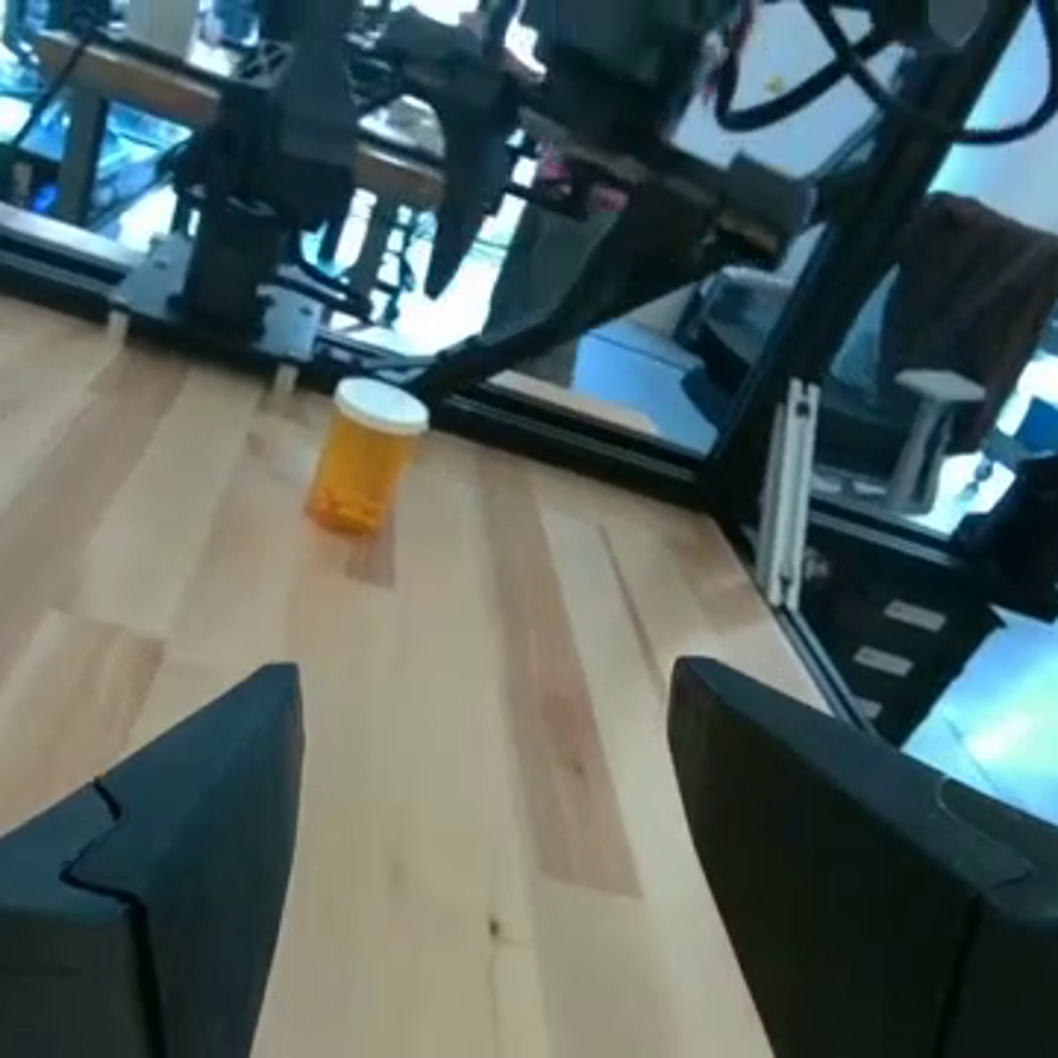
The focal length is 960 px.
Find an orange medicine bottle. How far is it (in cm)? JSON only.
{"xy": [365, 462], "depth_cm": 44.9}
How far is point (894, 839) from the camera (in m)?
0.07
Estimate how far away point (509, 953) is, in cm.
27.7
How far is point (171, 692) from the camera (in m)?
0.33
